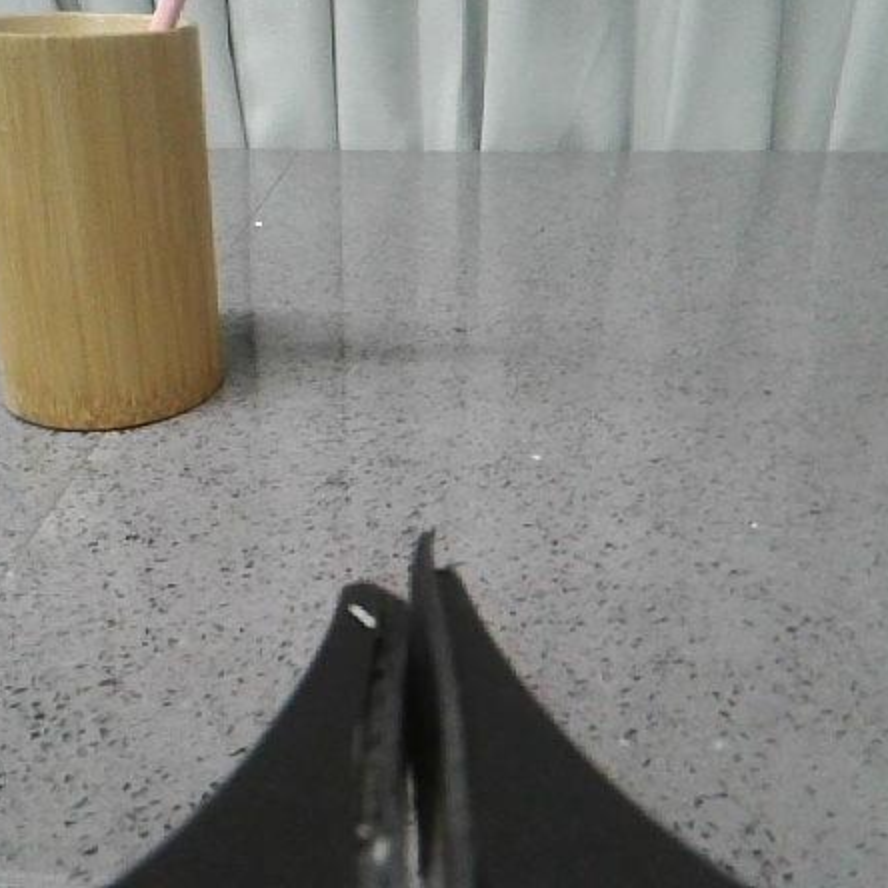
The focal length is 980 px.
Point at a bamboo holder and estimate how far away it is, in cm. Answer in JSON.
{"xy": [79, 117], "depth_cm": 29.9}
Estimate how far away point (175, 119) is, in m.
0.319
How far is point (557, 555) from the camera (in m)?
0.275
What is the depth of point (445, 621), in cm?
10.0
